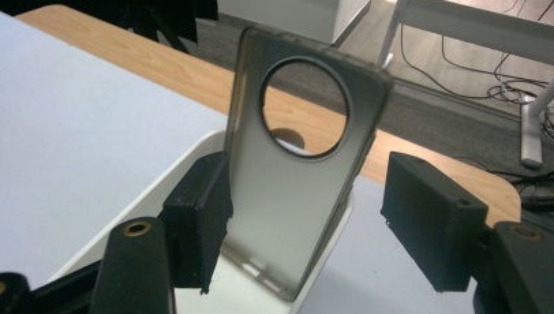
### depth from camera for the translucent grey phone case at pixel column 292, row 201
17cm.

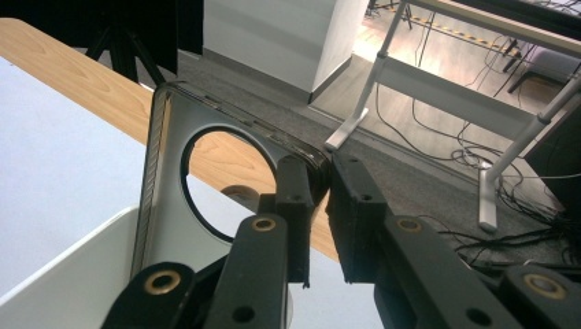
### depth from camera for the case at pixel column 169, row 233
14cm.

